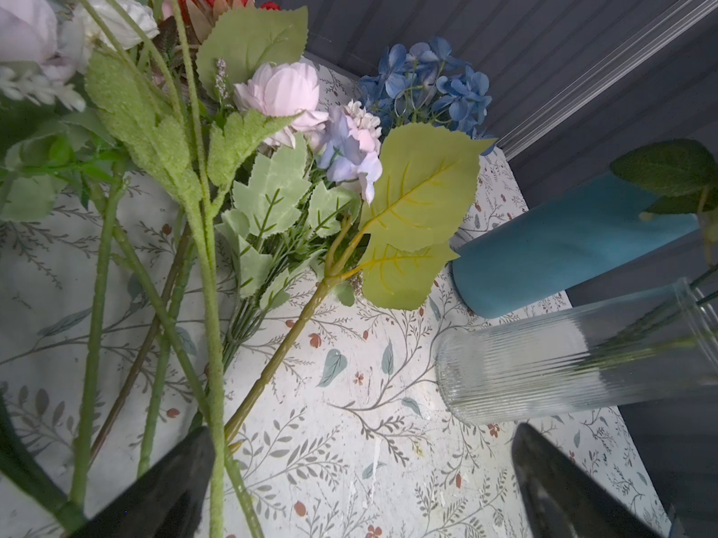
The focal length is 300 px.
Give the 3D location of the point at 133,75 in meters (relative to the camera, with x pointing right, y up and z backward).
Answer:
(-0.103, 0.082, -0.138)

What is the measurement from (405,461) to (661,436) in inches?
23.28

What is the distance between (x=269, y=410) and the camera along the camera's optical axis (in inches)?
8.23

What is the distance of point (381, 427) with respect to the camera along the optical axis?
25.3 centimetres

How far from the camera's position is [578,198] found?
11.31 inches

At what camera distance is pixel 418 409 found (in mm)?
282

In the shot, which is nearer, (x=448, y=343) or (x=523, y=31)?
(x=448, y=343)

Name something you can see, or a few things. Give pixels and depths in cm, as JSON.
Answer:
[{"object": "teal cylinder", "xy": [573, 242], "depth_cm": 28.5}]

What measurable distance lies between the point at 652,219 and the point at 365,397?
0.274 metres

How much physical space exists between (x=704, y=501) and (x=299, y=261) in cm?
77.3

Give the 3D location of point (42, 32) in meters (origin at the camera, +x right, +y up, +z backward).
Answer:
(-0.130, 0.091, -0.125)

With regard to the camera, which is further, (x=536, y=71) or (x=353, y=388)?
(x=536, y=71)

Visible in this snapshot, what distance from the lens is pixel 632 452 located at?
50.2cm

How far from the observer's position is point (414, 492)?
0.249m

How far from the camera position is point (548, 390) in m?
0.239

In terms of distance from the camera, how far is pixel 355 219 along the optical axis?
0.781 ft

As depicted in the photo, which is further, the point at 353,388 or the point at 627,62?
the point at 627,62

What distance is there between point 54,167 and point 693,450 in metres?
0.865
